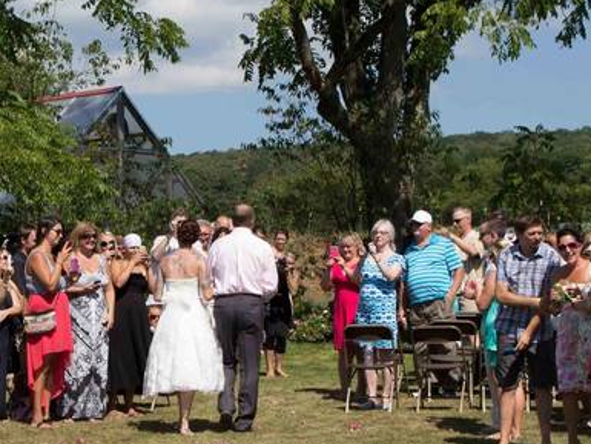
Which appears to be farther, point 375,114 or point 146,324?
point 375,114

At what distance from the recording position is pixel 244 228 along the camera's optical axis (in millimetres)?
13065

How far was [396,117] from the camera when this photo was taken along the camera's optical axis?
968 inches

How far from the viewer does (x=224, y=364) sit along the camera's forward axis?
515 inches

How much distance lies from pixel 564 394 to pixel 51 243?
5.09 meters

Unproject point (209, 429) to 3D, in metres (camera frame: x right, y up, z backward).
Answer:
(-0.81, -1.96, -13.32)

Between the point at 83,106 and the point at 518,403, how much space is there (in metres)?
26.3

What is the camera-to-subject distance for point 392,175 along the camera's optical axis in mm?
24399

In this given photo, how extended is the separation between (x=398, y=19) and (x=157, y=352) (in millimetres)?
12676

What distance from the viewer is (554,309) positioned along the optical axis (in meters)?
11.3

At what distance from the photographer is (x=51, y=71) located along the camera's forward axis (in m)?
36.2

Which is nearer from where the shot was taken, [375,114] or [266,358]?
[266,358]

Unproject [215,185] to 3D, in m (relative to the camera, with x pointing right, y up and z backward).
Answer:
(-2.80, 1.30, -49.84)

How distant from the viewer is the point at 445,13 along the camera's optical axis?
2092cm

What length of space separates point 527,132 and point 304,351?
5.29 meters

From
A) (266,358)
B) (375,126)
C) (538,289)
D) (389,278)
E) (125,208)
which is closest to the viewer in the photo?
(538,289)

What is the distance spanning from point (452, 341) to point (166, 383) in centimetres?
335

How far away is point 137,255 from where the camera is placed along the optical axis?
1462 cm

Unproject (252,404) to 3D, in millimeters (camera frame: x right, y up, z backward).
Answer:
(-392, -1679, -13006)

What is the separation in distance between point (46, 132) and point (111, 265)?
559 centimetres

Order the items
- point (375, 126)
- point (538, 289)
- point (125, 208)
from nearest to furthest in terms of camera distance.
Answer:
point (538, 289), point (375, 126), point (125, 208)

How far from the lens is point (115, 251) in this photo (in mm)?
14818
